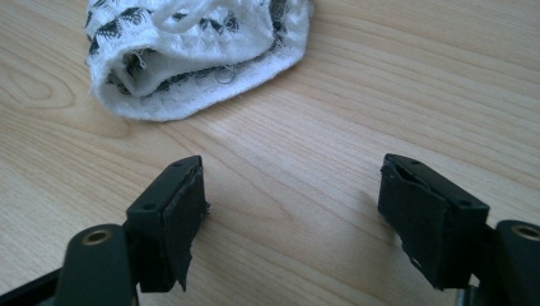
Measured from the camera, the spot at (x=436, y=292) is 3.7 inches away.
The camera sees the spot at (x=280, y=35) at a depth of 5.4 inches.
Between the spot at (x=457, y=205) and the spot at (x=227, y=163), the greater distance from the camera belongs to the spot at (x=227, y=163).
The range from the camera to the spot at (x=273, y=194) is 4.3 inches.
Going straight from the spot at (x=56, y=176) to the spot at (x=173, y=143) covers 1.9 inches.
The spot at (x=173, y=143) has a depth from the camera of 4.8 inches.
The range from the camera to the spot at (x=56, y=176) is 4.5 inches.
